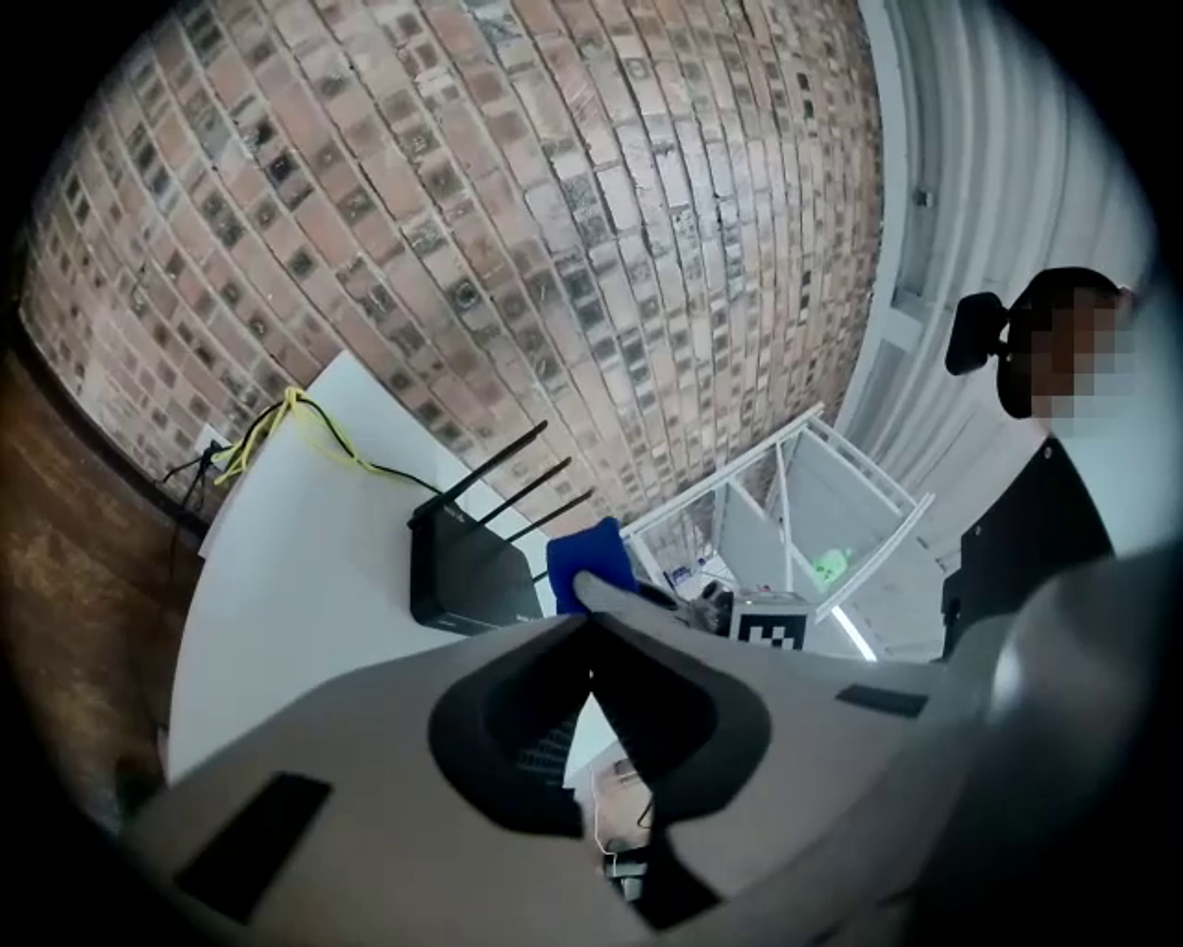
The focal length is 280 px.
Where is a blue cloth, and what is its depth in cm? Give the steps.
Location: (597, 550)
Endpoints: (549, 579), (626, 555)
Apparent size = sqrt((626 - 549)**2 + (579 - 555)**2) = 81 px
True size ~ 7.0 cm
Distance = focal length * true size / apparent size = 280 * 7.0 / 81 = 24.2 cm
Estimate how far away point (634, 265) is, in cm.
45.7
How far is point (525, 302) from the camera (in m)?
0.44
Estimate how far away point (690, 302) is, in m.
0.55
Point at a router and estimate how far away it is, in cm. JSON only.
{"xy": [470, 578], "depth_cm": 33.4}
